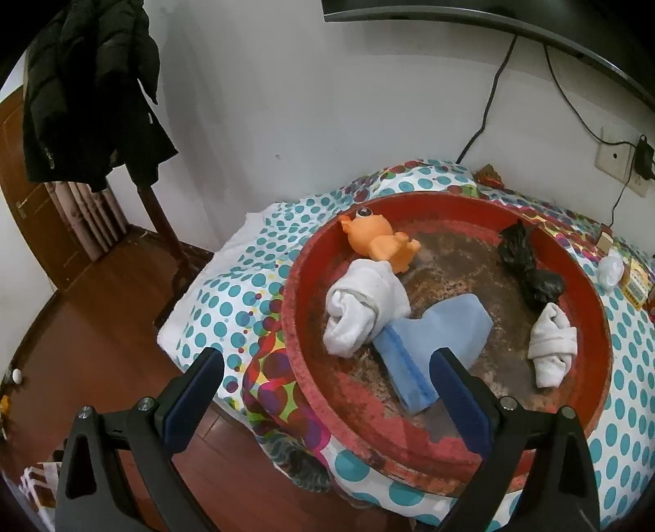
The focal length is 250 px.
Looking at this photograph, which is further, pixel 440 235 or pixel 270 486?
pixel 270 486

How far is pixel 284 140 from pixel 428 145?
35.0 centimetres

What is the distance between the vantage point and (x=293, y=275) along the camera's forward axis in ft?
0.691

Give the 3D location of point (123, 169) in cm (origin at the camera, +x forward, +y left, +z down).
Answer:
(122.2, 142.9, -76.6)

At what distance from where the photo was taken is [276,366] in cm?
19.4

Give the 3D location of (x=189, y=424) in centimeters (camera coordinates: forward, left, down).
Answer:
(6.7, 4.8, 5.1)

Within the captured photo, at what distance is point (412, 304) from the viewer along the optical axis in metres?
0.223

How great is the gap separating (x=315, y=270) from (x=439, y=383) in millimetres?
170

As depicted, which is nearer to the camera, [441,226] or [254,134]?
[441,226]

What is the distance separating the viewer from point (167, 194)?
1.049m

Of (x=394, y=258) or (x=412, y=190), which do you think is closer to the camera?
(x=394, y=258)

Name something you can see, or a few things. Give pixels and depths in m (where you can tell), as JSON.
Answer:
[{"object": "blue cloth", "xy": [434, 348]}, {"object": "orange toy", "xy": [379, 241], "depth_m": 0.228}]

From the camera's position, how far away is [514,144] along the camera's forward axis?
1.034ft

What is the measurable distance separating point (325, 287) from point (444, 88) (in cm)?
41.2

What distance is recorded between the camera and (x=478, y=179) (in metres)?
0.383

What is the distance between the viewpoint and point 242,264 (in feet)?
1.732

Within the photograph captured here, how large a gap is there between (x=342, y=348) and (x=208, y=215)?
1024 millimetres

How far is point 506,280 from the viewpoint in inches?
8.86
